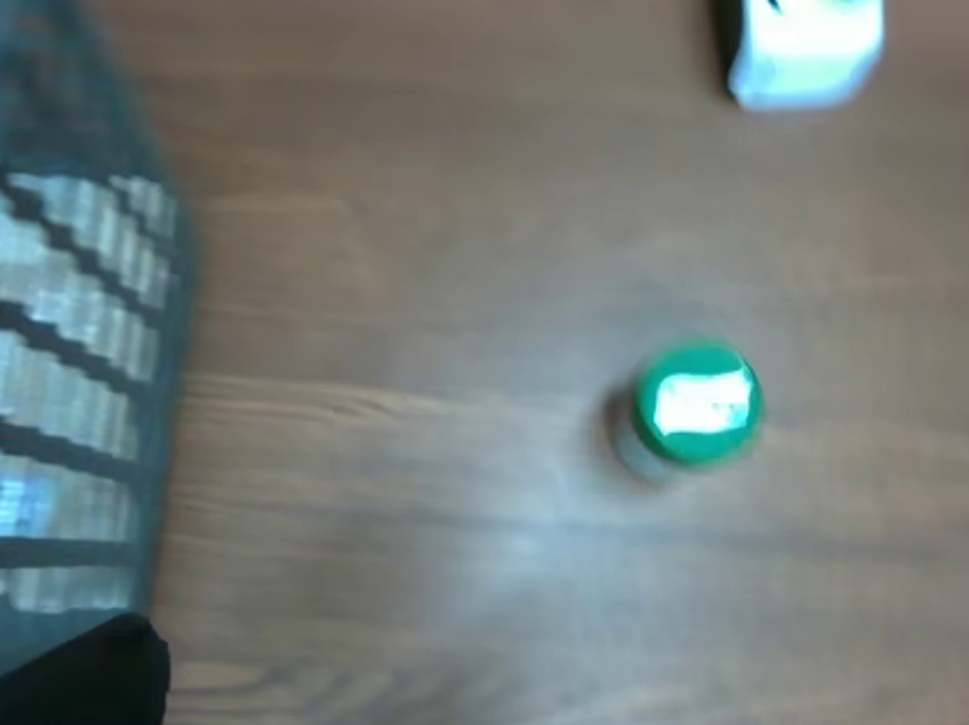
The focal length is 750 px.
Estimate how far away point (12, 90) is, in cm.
21.6
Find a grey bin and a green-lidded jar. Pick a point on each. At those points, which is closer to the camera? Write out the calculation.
Grey bin: at (10, 254), depth ≈ 22.4 cm
Green-lidded jar: at (689, 420), depth ≈ 38.2 cm
Compare the depths: 22.4 < 38.2
Closer to the camera: grey bin
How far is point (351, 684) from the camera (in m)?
0.415
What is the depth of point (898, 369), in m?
0.496
